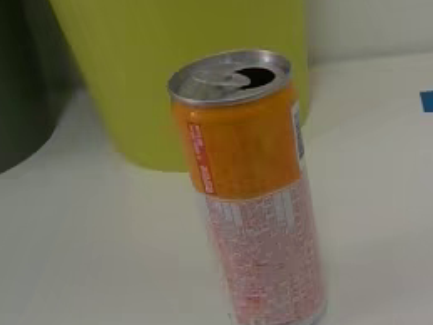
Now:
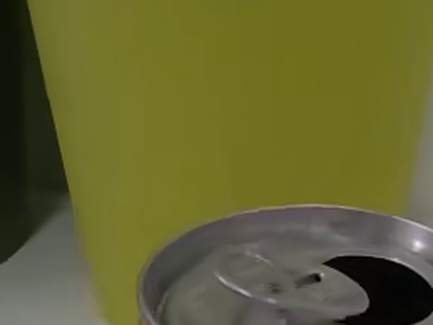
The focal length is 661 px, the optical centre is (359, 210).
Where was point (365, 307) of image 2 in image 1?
[248, 82]
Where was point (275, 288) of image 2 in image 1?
[216, 81]
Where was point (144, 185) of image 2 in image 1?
[137, 67]
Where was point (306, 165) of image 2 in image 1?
[231, 37]
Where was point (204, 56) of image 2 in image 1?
out of view
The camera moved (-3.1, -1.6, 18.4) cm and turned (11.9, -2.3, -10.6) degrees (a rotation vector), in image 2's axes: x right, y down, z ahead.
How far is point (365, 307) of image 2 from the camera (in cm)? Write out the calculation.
Match in image 1: (248, 82)
Lens distortion: small
Corrected for the turn = (248, 82) rotated by (-11.9, 2.3, 10.6) degrees = (289, 205)
Disparity in y = 205 - 307 = -102 px
Pixels from centre = 205 - 210 = -5 px
Depth = (focal length * move down - pixels from centre * move ahead) / disparity = (661 * (-1.6) - (-5) * 18.4) / (-102) = (-1057.6 - (-92)) / (-102) = -965.6 / (-102) = 9.5 cm
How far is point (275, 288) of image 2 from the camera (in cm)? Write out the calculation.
Match in image 1: (216, 81)
Lens distortion: small
Corrected for the turn = (216, 81) rotated by (-11.9, 2.3, 10.6) degrees = (259, 199)
Disparity in y = 199 - 288 = -89 px
Pixels from centre = 199 - 210 = -11 px
Depth = (focal length * move down - pixels from centre * move ahead) / disparity = (661 * (-1.6) - (-11) * 18.4) / (-89) = (-1057.6 - (-202.4)) / (-89) = -855.2 / (-89) = 9.6 cm
